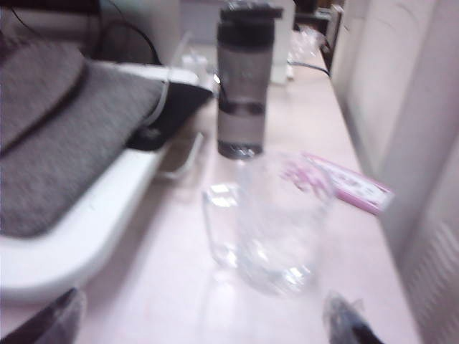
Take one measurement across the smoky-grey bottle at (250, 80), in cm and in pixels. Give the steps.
Actual size ≈ 6.3 cm
Opposite edges: (219, 76), (268, 83)
Size in the image = √((268 − 219)² + (83 − 76)²) = 49 px
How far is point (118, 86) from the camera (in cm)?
43.3
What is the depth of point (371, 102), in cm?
55.2
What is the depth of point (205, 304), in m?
0.273
